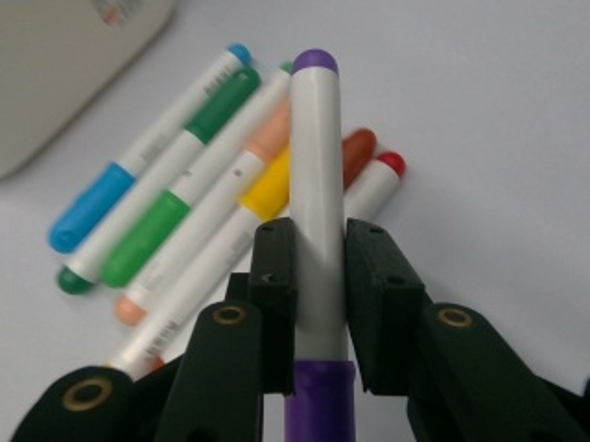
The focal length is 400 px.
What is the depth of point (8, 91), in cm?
17.8
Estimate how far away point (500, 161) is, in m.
0.18
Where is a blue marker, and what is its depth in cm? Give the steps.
Position in the image: (107, 188)
Edges: (53, 248), (242, 47)
Size in the image = √((242 − 53)² + (248 − 47)²) = 276 px
Real size ≈ 13.5 cm
Distance = focal length × real size ÷ size in the image = 400 × 13.5 ÷ 276 = 19.6 cm
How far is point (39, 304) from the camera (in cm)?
18.4
